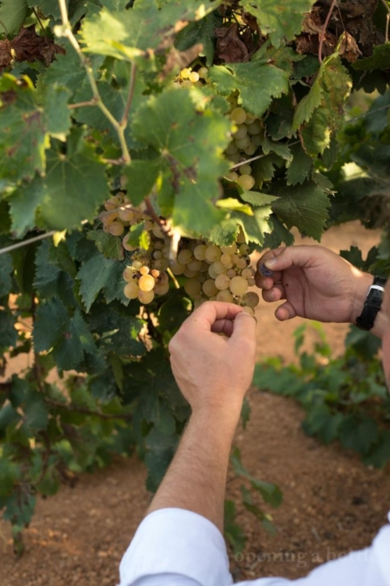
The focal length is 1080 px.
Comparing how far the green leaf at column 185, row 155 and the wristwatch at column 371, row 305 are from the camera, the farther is the wristwatch.
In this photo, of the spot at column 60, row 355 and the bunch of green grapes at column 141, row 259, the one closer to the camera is the bunch of green grapes at column 141, row 259.
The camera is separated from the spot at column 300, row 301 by 1.31 m.
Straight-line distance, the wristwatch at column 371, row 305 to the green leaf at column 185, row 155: 0.38 m.
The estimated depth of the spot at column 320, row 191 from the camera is 1.24 m.
